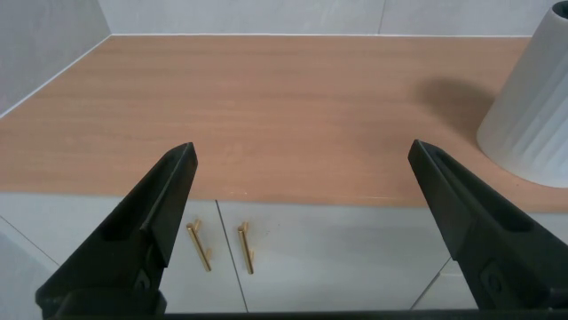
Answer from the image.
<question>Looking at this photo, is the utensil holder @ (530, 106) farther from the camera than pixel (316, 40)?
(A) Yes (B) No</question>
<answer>(B) No</answer>
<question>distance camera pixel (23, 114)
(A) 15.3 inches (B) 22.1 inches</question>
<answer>(B) 22.1 inches</answer>
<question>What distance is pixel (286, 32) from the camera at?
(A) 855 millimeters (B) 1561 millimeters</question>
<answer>(A) 855 millimeters</answer>
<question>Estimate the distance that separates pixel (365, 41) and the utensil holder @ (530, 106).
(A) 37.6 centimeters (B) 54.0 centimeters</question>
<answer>(B) 54.0 centimeters</answer>
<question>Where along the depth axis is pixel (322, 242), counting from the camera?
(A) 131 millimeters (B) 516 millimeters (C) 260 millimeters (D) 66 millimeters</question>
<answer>(B) 516 millimeters</answer>
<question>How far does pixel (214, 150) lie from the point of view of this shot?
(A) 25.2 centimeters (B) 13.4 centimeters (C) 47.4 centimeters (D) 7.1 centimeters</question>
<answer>(C) 47.4 centimeters</answer>
